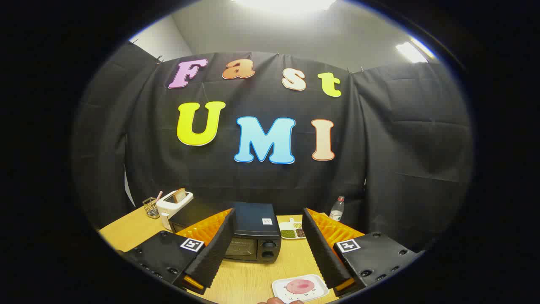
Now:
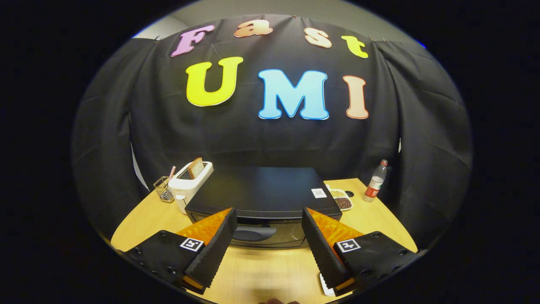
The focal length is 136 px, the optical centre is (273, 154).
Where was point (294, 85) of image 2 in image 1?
[266, 132]
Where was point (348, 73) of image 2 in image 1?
[317, 116]
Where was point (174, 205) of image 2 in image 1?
[158, 221]
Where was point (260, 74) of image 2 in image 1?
[238, 121]
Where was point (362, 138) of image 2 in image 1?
[327, 178]
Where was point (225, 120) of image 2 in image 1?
[206, 159]
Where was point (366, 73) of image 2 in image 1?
[337, 112]
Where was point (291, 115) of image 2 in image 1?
[261, 159]
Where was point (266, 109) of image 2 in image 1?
[240, 153]
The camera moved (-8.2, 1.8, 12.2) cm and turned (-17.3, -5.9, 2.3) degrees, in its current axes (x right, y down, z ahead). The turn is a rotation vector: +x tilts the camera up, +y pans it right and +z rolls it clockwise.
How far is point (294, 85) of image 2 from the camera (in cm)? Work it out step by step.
Match in image 1: (266, 132)
Lens distortion: too large to triangulate
Depth ~ 58.1 cm
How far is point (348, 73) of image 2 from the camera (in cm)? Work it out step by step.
Match in image 1: (317, 116)
Lens distortion: too large to triangulate
Depth ~ 55.4 cm
